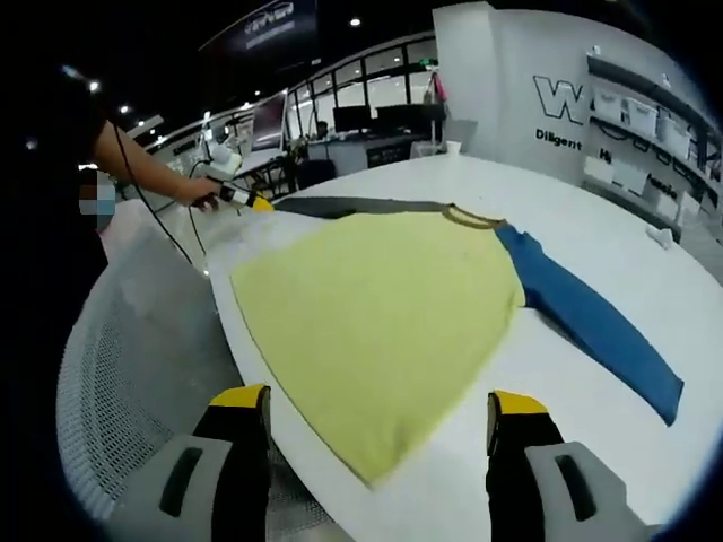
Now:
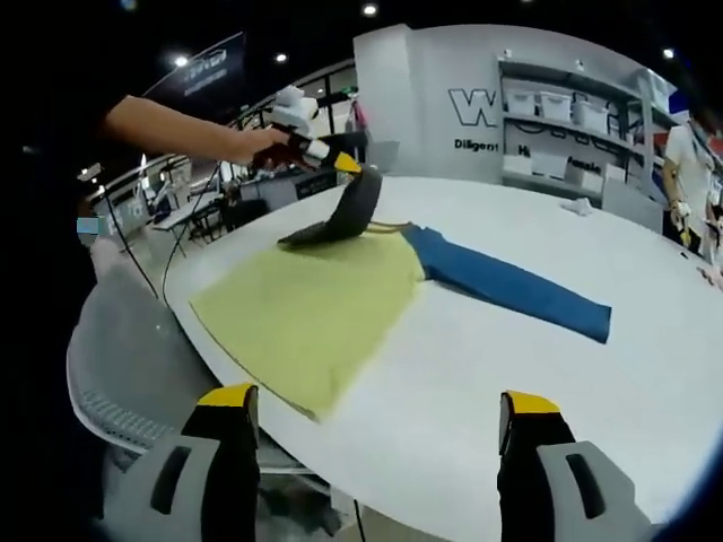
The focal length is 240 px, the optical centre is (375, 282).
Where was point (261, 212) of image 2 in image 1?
[330, 175]
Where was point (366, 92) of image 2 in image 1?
[446, 66]
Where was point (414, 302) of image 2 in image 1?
[510, 335]
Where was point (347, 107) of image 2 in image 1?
[426, 79]
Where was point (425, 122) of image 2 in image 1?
[507, 106]
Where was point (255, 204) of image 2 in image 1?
[323, 165]
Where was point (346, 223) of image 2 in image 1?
moved
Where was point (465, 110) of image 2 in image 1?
[550, 100]
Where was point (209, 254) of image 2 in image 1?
[265, 216]
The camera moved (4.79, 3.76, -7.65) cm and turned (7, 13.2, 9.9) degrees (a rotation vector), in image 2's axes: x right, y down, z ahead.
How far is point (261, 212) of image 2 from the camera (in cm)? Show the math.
Same point in image 1: (330, 175)
Lens distortion: too large to triangulate
Depth ~ 253.9 cm
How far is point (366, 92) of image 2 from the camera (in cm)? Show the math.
Same point in image 1: (446, 66)
Lens distortion: too large to triangulate
Depth ~ 219.3 cm
